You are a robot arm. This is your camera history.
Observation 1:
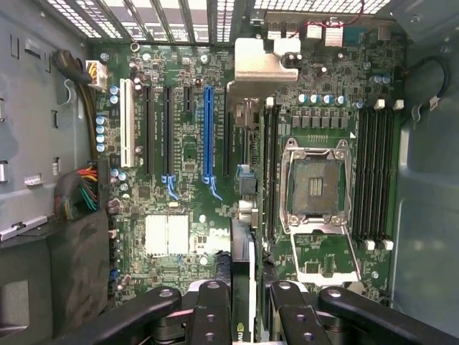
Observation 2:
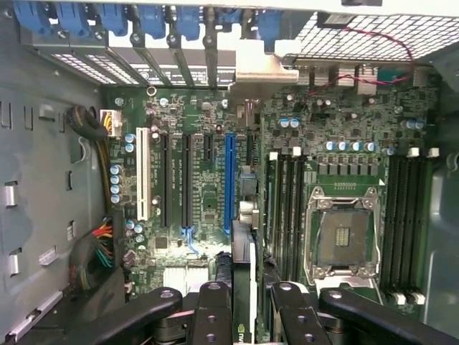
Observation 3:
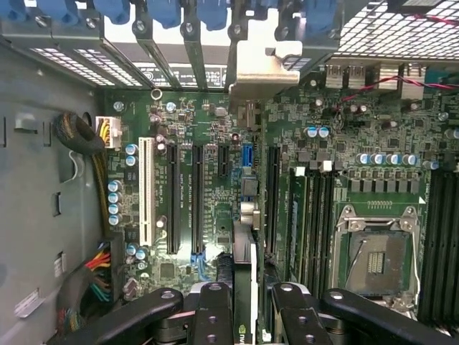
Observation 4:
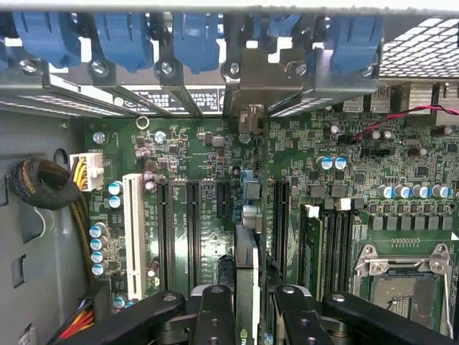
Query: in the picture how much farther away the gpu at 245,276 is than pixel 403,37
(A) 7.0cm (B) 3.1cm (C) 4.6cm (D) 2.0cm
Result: (B) 3.1cm
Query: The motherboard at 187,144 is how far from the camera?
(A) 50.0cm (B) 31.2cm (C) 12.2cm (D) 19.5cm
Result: (D) 19.5cm
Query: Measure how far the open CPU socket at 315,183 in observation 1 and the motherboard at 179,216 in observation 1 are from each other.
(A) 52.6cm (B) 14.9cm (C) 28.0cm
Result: (B) 14.9cm
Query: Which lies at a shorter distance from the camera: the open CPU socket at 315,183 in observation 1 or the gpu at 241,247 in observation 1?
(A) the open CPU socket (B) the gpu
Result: (B) the gpu
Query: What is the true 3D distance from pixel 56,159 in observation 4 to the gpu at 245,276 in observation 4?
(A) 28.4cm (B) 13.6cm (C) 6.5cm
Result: (B) 13.6cm
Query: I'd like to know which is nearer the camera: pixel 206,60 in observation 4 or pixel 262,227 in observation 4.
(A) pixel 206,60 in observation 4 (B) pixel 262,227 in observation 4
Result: (A) pixel 206,60 in observation 4
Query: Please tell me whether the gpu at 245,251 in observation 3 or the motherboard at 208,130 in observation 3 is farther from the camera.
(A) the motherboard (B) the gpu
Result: (A) the motherboard
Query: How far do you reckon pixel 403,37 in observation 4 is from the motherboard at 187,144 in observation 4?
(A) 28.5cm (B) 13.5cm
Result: (B) 13.5cm
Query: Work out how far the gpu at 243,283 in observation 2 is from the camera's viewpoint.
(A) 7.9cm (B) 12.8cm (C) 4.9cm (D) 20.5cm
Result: (B) 12.8cm
